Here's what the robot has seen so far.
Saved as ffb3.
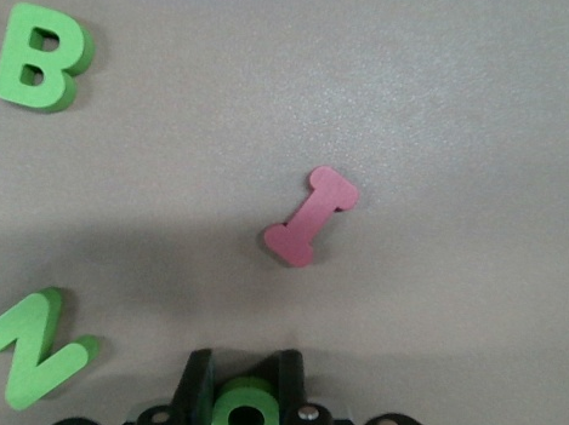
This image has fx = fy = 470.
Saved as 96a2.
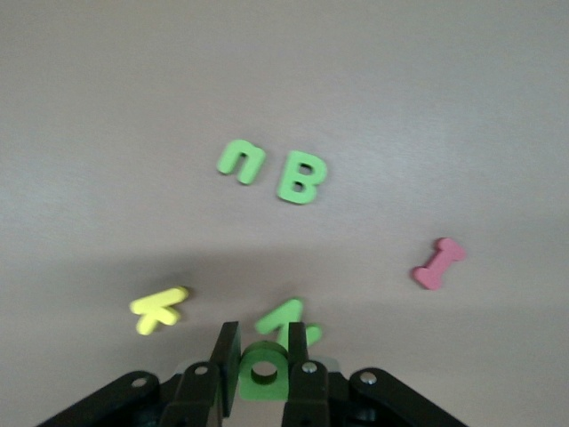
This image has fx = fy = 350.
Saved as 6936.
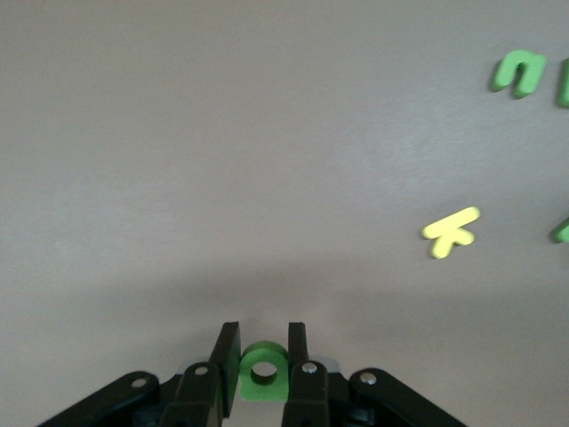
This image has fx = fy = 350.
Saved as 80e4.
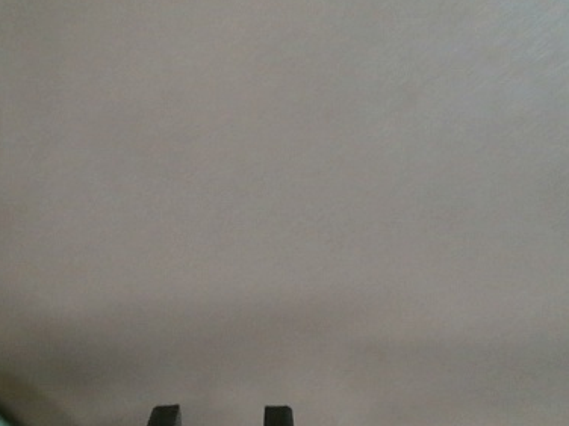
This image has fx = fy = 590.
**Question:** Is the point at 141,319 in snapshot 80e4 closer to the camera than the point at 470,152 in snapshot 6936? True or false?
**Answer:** False

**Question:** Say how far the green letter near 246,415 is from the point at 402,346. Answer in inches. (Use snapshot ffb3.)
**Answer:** 2.2

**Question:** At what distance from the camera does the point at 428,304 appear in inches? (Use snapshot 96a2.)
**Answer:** 8.5

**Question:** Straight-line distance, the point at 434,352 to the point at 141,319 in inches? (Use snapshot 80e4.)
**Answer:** 4.9

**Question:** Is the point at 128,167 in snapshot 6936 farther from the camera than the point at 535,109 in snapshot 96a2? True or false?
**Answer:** True

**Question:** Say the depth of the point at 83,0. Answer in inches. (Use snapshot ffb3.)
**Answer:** 5.9

